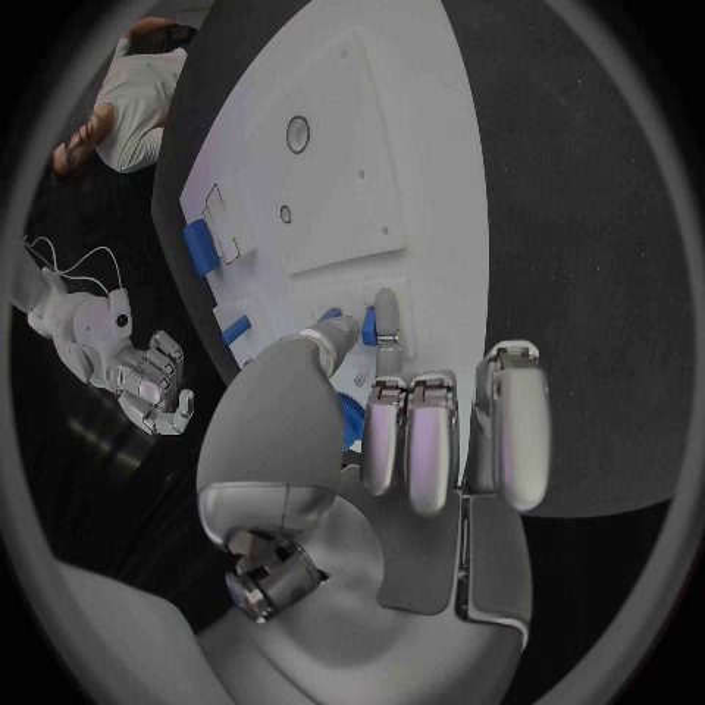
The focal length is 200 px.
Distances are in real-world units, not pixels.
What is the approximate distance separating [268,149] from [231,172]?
7.1 cm

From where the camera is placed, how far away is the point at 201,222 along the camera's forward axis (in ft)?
0.62

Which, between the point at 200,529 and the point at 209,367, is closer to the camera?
the point at 200,529

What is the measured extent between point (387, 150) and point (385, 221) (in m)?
0.03

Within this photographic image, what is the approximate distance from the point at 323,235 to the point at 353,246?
23 mm

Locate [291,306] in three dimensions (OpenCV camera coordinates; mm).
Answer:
(-60, -38, 180)

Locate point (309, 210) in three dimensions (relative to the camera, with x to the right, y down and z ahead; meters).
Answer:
(-0.032, -0.080, 0.122)

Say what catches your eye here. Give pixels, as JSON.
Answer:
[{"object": "small blue peg", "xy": [332, 312]}]

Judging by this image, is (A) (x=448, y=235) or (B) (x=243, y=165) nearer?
(A) (x=448, y=235)

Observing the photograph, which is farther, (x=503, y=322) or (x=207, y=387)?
(x=207, y=387)

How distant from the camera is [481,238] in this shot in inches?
3.49

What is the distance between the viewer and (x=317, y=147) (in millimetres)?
97

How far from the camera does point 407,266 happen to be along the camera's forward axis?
0.386 ft

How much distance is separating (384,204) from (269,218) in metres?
0.11

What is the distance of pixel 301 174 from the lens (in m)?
0.11

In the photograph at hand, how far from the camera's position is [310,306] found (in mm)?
166

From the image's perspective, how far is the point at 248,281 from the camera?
8.32 inches

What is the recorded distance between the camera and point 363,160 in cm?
9.1
